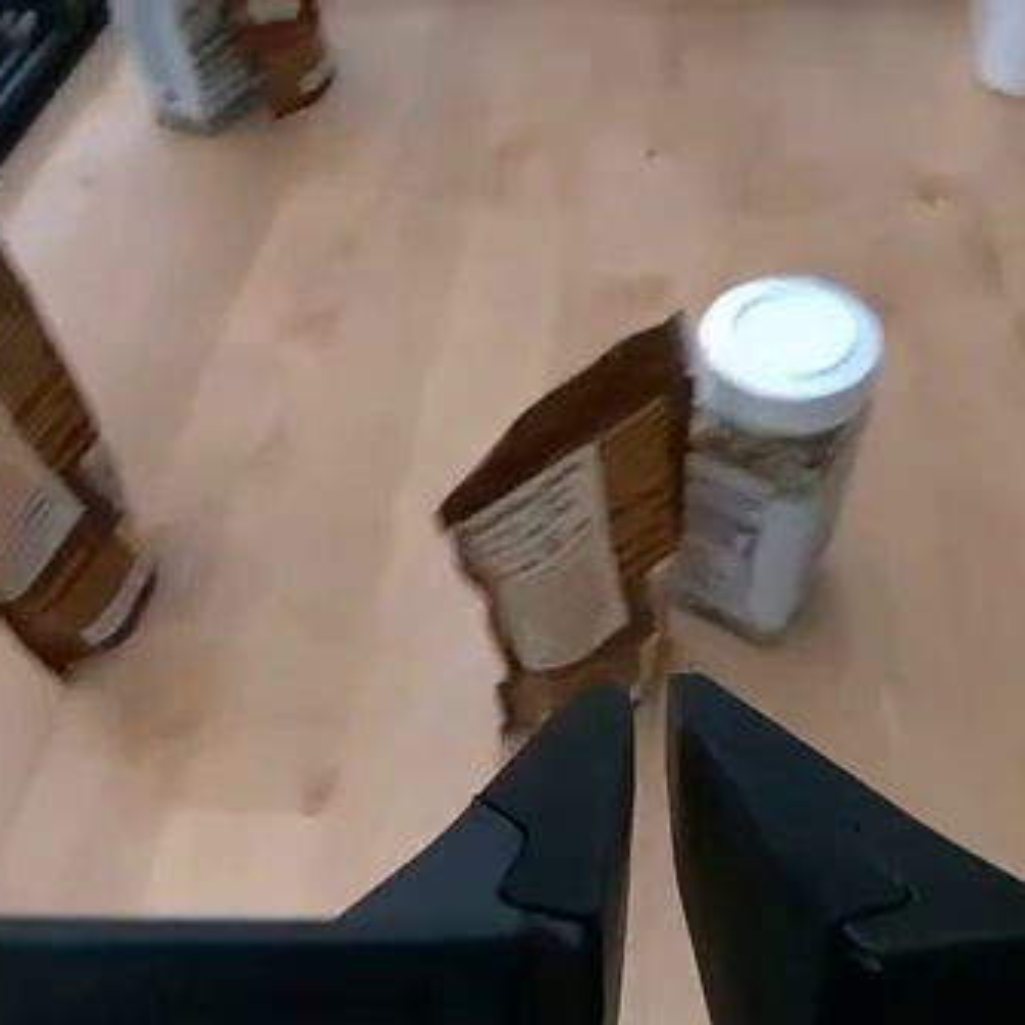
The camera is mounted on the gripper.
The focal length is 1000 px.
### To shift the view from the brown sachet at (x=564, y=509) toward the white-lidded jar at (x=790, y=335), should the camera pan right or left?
Right

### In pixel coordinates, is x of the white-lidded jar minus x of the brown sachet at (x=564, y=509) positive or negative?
Positive

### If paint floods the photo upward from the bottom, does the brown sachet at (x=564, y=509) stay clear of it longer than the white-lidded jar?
No

